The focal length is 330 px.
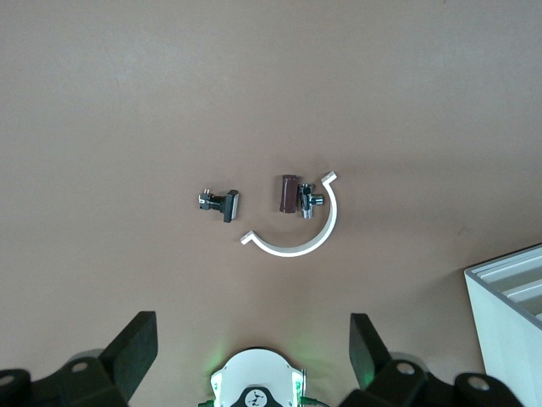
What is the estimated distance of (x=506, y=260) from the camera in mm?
606

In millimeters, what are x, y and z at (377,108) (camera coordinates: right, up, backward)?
(170, 160, -535)

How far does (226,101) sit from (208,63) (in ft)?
0.20

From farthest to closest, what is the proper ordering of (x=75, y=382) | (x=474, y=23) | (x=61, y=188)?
(x=61, y=188) > (x=474, y=23) > (x=75, y=382)

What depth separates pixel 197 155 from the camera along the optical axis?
54.7 centimetres

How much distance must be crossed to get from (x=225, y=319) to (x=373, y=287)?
294 millimetres

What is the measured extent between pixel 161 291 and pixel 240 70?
41.8 centimetres

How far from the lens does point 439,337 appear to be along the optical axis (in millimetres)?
671

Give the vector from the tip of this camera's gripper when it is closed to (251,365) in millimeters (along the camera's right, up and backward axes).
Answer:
(-32, -246, -470)

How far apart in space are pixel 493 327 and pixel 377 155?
37.1 cm

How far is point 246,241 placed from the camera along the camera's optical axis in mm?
573

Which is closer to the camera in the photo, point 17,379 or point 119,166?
point 17,379

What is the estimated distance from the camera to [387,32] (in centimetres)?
50.3

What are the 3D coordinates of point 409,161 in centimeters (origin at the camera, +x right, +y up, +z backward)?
(23.3, 7.8, -56.2)

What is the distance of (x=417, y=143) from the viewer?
554mm

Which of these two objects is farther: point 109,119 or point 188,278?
point 188,278

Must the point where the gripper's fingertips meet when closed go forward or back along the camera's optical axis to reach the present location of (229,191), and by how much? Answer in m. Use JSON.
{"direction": "forward", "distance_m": 0.402}

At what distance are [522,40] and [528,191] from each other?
0.832 ft

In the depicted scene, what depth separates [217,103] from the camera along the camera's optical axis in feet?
1.72

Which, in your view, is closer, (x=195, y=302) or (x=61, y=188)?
(x=61, y=188)

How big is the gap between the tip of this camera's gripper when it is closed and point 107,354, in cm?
6.9

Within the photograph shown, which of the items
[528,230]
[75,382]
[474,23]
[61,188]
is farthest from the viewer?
[528,230]

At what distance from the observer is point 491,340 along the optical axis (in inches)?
23.77

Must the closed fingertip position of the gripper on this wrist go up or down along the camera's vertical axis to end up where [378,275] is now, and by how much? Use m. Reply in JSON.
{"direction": "down", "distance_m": 0.069}

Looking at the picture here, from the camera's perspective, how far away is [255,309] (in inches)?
25.03

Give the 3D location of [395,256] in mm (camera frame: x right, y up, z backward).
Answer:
(229, -93, -614)

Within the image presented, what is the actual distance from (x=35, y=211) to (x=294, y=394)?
23.28 inches
